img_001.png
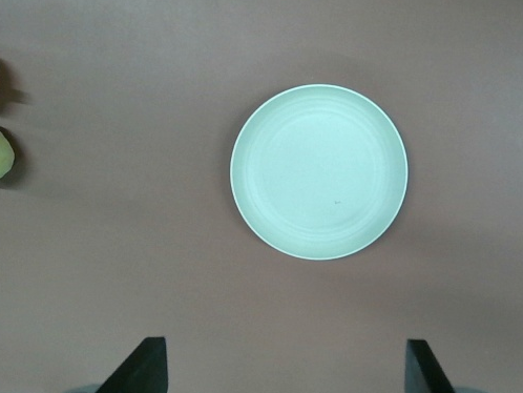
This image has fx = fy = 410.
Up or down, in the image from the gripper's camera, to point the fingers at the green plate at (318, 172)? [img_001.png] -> up
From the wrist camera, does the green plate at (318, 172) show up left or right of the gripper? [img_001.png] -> right
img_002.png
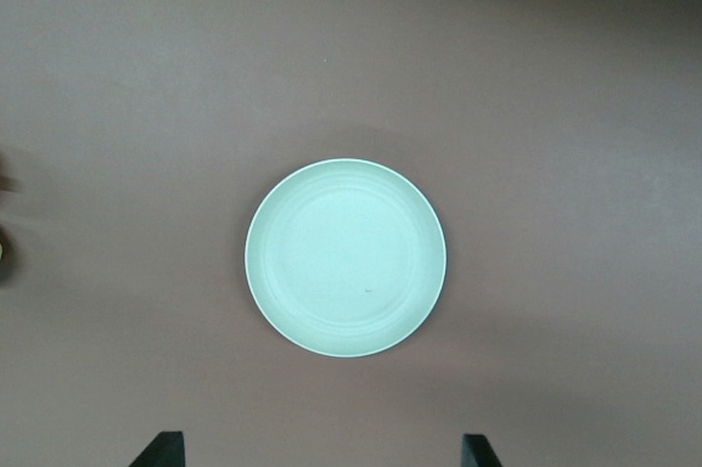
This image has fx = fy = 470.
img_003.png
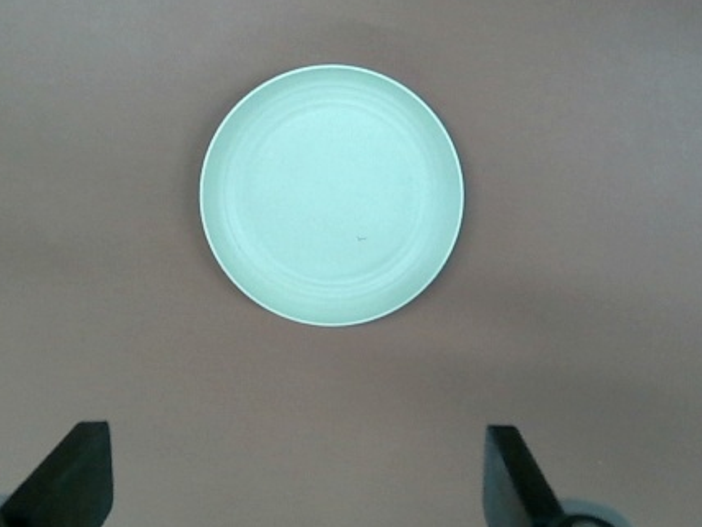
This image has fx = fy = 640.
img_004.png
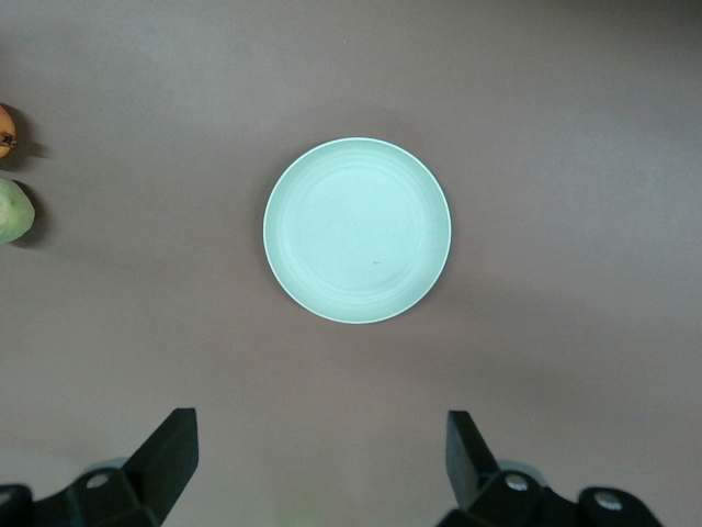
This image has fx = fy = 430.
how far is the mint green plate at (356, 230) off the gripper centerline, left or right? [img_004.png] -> right: 2 cm
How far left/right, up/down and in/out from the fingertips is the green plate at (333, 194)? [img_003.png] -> right: 0 cm, then up: 3 cm, then forward: 40 cm
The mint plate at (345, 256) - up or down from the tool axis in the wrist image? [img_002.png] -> up
